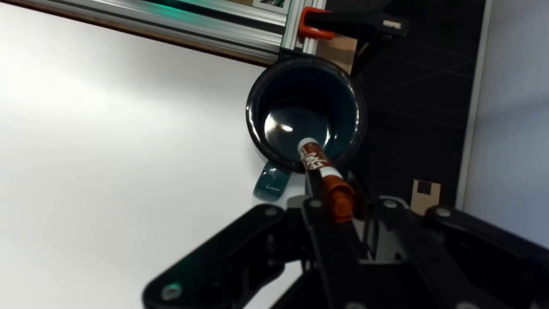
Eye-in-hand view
Query: Is the distance from the camera to the point at <171, 164> smaller than the distance from the camera to the point at <456, 59>?
Result: Yes.
Query: Is the distance from the camera to the point at <308, 227> smaller than the distance from the camera to the red-and-black clamp at pixel <317, 25>?
Result: Yes.
Query: How much is the distance from the point at <308, 227> to the red-and-black clamp at pixel <317, 25>, in inches? A rough figure will do.
Result: 10
Query: How far away from the viewer does the point at <67, 220> sit, in inches? A rough figure will do.
Result: 13
Query: Using depth, how far is the point at <171, 164> from the point at <97, 277>, in inches? A rough figure will do.
Result: 5
Query: I want to know how far the point at <97, 277> is from the camera. (in inches) A rough figure will do.
Result: 13
Query: What's the depth to the point at <229, 192>, in inches? A rough figure will do.
Result: 14
